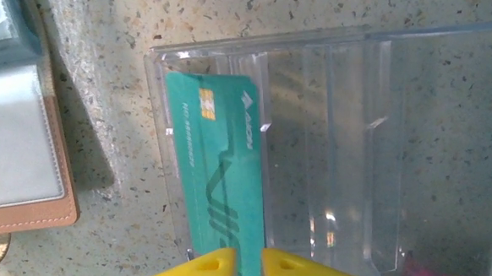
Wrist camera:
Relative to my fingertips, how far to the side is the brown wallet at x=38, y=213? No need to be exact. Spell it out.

Left by ten centimetres.

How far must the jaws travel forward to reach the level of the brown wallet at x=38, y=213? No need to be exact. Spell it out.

Five centimetres.

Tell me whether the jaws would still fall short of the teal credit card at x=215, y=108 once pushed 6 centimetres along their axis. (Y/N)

N.

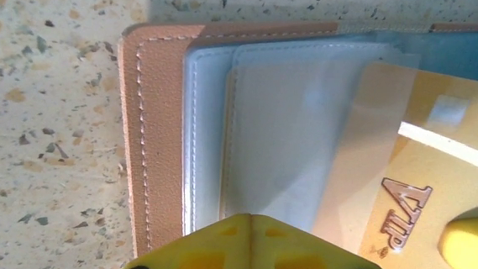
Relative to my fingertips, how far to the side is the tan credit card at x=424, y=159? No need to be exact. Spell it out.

Right by five centimetres.

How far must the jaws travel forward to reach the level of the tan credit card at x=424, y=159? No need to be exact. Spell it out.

Two centimetres.

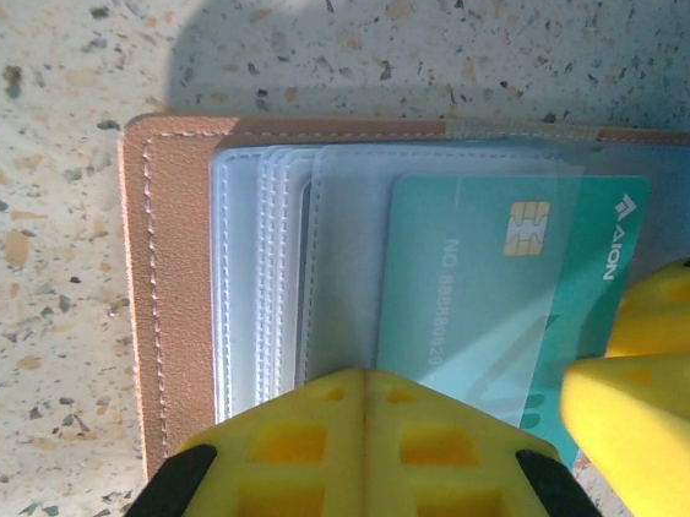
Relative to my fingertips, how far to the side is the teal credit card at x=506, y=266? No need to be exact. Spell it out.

Right by three centimetres.

